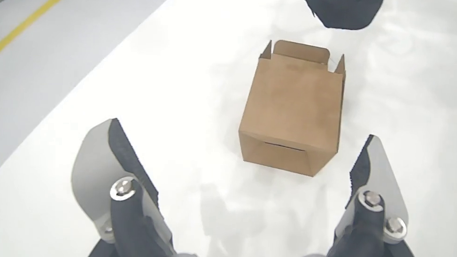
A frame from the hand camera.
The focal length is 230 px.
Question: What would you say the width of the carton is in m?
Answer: 0.081 meters

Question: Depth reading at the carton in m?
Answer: 0.193 meters

